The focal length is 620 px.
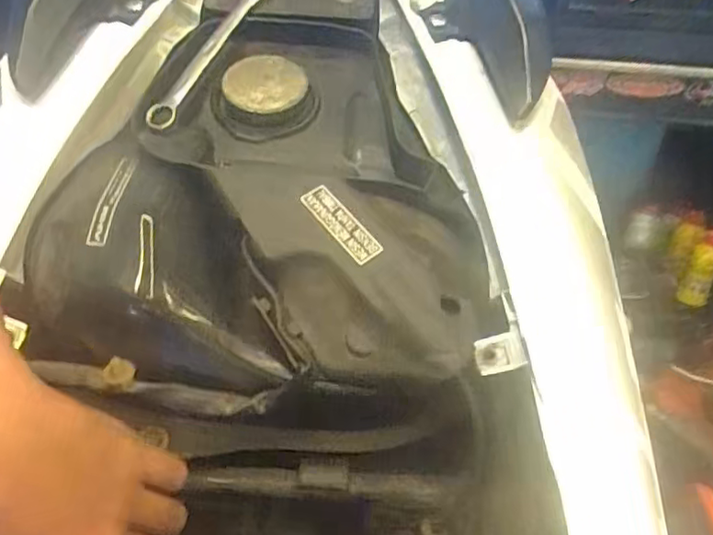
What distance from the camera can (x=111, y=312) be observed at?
314 mm

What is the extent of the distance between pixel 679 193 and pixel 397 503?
113.2 cm

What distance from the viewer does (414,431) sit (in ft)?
1.130

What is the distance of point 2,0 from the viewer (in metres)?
1.182

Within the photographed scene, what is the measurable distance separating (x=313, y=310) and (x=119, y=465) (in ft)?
0.383

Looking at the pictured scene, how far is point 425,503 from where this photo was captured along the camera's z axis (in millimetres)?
358

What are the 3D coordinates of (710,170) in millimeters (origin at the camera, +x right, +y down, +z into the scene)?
(666, -182, 1203)

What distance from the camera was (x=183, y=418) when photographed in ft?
1.115

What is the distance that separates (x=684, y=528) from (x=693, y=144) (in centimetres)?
65.8

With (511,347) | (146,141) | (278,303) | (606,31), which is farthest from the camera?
(606,31)

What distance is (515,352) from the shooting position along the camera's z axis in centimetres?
28.8

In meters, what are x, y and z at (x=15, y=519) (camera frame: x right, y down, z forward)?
(-0.132, 0.098, 0.237)

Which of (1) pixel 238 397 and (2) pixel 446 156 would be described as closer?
(1) pixel 238 397

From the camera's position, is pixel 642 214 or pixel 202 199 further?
pixel 642 214

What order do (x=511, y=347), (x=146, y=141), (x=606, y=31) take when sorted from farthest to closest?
(x=606, y=31)
(x=146, y=141)
(x=511, y=347)

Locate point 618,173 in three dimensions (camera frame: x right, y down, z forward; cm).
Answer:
(51.0, -18.3, 123.7)

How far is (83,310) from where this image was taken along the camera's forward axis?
31.3 cm

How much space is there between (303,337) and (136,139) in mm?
162

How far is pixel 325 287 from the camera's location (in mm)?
326

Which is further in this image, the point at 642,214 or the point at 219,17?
the point at 642,214

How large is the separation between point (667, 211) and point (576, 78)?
0.449 meters

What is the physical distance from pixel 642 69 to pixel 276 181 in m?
0.871

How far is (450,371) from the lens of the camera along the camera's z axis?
0.998 feet
